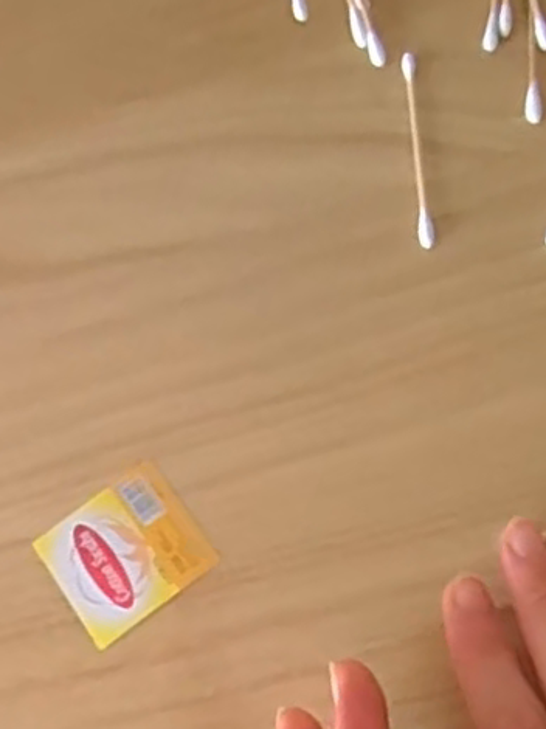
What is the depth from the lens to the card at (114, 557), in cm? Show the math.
Opposite edges: (66, 599), (186, 509)
Actual size across the line of sight ≈ 4.5 cm
Apparent size = √((186 − 66)² + (599 − 509)²) = 150 px
Focal length ≈ 970 px
Depth = focal length × actual size ÷ apparent size = 970 × 4.5 ÷ 150 = 29.1 cm
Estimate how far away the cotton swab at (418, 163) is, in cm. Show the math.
Opposite edges: (405, 52), (428, 249)
Actual size across the line of sight ≈ 6.5 cm
Apparent size = √((428 − 405)² + (249 − 52)²) = 198 px
Depth = focal length × actual size ÷ apparent size = 970 × 6.5 ÷ 198 = 31.8 cm
